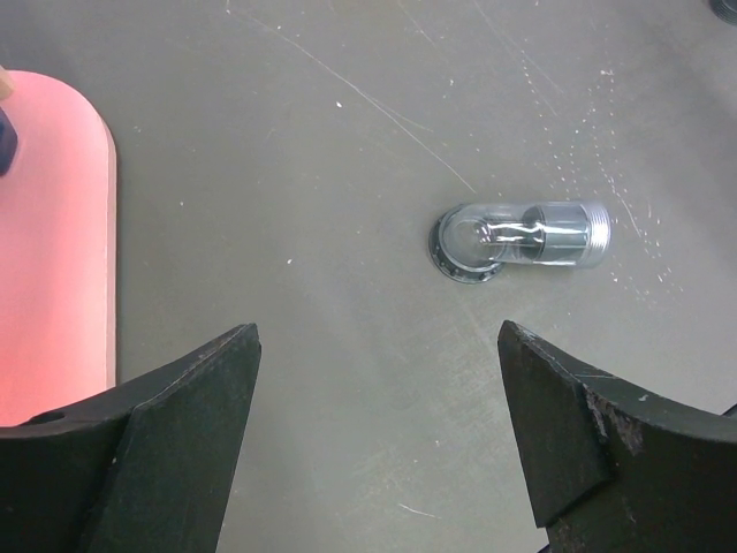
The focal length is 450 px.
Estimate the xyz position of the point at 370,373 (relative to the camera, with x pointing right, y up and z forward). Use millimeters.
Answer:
(-3, -76, 353)

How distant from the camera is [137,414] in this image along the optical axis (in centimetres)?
7.8

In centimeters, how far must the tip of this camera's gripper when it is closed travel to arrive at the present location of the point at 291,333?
22.1

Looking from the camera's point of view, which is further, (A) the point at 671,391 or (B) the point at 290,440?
(A) the point at 671,391

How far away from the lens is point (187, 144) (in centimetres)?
40.1

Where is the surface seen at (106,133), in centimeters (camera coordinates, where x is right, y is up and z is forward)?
(-22.5, 12.1, 37.3)

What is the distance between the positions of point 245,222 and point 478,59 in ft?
0.927

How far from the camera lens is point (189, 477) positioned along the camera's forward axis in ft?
0.319

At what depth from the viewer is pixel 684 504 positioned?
60 millimetres

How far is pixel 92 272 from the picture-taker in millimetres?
335

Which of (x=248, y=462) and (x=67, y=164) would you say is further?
(x=67, y=164)

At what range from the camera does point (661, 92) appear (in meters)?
0.451

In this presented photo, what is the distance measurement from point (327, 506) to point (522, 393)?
0.250 m

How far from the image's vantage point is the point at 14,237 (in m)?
0.338

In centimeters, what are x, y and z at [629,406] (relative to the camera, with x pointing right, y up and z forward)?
(4.6, -2.3, 8.0)

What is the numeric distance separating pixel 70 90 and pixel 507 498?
48.5 cm

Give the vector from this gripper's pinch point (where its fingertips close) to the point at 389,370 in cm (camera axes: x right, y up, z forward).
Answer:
(1.1, -5.4, 20.5)

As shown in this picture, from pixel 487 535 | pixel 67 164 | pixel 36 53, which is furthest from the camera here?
pixel 36 53

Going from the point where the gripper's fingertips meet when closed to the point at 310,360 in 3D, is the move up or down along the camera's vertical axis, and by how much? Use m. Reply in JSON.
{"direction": "down", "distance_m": 0.046}

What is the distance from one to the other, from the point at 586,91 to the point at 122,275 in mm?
463

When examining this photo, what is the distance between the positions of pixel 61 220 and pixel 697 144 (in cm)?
57.2

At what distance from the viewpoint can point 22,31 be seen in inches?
16.73

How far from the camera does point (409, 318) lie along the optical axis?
36.7cm

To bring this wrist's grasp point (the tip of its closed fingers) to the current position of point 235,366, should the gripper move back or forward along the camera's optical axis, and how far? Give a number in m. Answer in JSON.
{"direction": "back", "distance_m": 0.022}

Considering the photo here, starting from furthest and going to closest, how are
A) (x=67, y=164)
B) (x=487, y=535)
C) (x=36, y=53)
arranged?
(x=36, y=53) → (x=67, y=164) → (x=487, y=535)

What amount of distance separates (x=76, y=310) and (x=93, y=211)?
0.261 ft

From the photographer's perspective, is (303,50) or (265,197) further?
(303,50)
